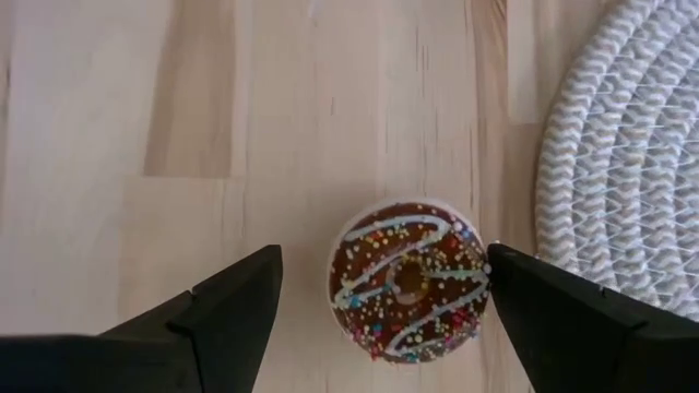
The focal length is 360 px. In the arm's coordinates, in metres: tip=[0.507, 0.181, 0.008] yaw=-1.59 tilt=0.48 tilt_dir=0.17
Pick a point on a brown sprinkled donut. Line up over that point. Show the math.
Brown sprinkled donut: pixel (406, 277)
Where the gripper would land: (390, 258)
Gap right in the picture ≈ 0.004 m
Gap up in the picture ≈ -0.005 m
Picture right, in the arm's axes = (cos(yaw), sin(yaw)) = (cos(-1.59), sin(-1.59)) = (-0.019, -1.000)
Picture up, in the arm's axes = (-sin(yaw), cos(yaw)) = (1.000, -0.019)
Move = gap right × picture right + gap up × picture up = 0.004 × (-0.019, -1.000) + (-0.005) × (1.000, -0.019) = (-0.005, -0.004) m
Goal = tip + move = (0.507, 0.181) + (-0.005, -0.004) = (0.502, 0.177) m
Length of the move = √((-0.005)² + (-0.004)²) = 0.006 m
Lined up already (within 0.02 m)? 0.006 < 0.02, so yes
